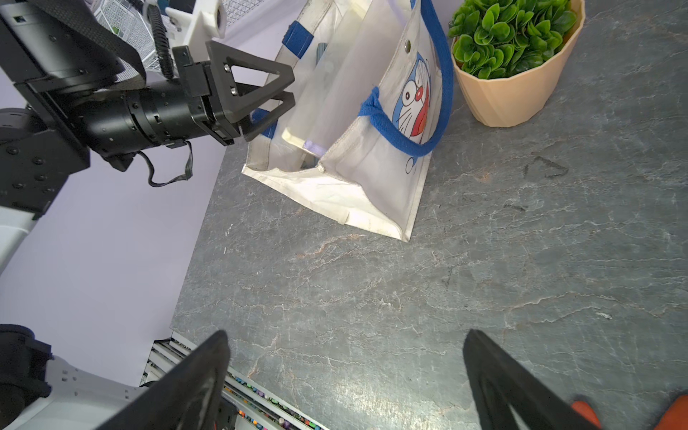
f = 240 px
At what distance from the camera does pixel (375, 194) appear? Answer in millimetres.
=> 301 mm, roughly.
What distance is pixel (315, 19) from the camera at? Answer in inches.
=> About 13.5 in from the camera.
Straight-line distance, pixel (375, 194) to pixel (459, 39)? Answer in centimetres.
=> roughly 21.4 cm
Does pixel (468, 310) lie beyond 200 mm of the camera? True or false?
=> True.
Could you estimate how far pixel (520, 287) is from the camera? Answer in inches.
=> 12.4 in.
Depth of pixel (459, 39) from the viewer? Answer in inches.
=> Roughly 12.1 in from the viewpoint.
